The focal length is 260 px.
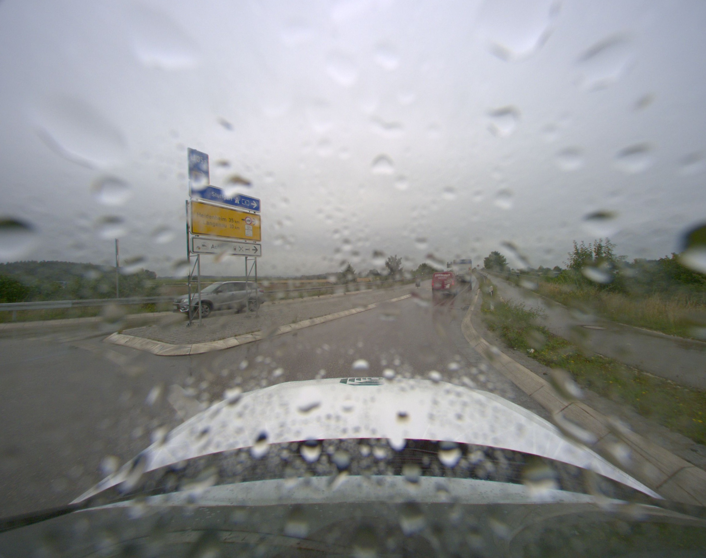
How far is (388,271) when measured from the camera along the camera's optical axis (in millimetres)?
49033

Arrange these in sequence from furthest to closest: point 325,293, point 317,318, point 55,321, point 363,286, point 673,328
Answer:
point 363,286 → point 325,293 → point 55,321 → point 317,318 → point 673,328

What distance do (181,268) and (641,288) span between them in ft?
67.1

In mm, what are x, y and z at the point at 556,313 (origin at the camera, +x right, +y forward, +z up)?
(7226, 9600, -1281)

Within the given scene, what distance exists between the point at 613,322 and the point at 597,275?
39.9 ft

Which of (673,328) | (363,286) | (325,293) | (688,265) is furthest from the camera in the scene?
(363,286)

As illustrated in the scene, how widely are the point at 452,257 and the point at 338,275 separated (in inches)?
696

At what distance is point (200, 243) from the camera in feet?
26.1

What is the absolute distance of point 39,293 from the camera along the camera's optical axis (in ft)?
53.1

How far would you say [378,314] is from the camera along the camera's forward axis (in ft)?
37.7

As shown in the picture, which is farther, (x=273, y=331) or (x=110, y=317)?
(x=110, y=317)

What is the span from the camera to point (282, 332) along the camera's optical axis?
7834 millimetres

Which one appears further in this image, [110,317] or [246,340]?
[110,317]

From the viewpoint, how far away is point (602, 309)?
29.9 feet

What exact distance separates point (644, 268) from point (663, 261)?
0.76 m

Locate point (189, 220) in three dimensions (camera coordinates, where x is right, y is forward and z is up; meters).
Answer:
(-4.84, 7.59, 1.61)

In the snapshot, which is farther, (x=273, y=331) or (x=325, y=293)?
(x=325, y=293)

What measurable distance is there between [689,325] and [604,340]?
276cm

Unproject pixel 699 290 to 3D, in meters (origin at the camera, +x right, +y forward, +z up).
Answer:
(14.78, 11.44, -0.58)

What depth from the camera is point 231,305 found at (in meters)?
12.8

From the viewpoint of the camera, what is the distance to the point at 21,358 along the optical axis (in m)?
5.86

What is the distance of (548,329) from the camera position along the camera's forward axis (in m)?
6.67

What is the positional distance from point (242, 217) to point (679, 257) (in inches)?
764
